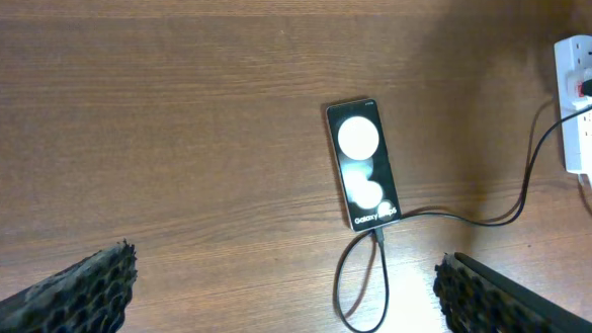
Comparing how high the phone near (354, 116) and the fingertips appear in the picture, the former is higher.
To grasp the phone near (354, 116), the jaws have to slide right.
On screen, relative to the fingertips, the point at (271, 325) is lower.
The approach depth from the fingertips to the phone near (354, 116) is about 33.4 centimetres.
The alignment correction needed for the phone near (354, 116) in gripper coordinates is 8.0 centimetres to the right and 7.6 centimetres down.
